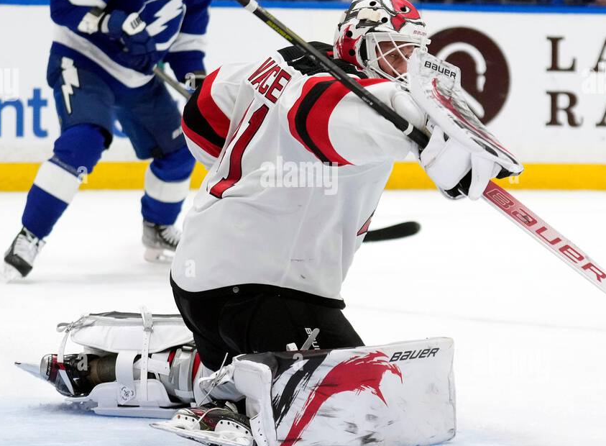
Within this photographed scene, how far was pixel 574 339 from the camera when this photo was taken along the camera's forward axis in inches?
152

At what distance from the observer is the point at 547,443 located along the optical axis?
276 cm

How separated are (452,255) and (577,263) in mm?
2669

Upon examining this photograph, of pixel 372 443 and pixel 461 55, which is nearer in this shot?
pixel 372 443

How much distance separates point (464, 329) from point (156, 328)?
1275 millimetres

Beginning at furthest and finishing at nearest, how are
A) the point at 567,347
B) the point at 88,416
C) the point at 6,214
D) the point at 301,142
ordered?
1. the point at 6,214
2. the point at 567,347
3. the point at 88,416
4. the point at 301,142

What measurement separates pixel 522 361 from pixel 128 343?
109 cm

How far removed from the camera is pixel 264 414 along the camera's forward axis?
98.9 inches

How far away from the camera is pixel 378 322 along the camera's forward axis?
409 centimetres

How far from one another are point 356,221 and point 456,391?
65cm

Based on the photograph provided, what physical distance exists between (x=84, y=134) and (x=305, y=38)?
2460 millimetres

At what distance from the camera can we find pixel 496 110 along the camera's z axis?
23.7 ft

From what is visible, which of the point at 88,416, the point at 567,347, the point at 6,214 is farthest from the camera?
the point at 6,214

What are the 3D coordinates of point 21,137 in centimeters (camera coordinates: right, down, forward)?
(-131, -40, 680)

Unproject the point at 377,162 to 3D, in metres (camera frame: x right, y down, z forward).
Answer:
(0.13, -0.11, 2.60)

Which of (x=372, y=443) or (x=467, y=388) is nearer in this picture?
(x=372, y=443)

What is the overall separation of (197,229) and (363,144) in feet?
1.63

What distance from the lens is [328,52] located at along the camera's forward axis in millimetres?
2726

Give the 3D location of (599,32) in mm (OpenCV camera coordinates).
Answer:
(1475, -945, 7265)

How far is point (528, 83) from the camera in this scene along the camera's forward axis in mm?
7227

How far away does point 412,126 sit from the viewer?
93.2 inches

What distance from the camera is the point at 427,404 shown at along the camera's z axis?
268 centimetres
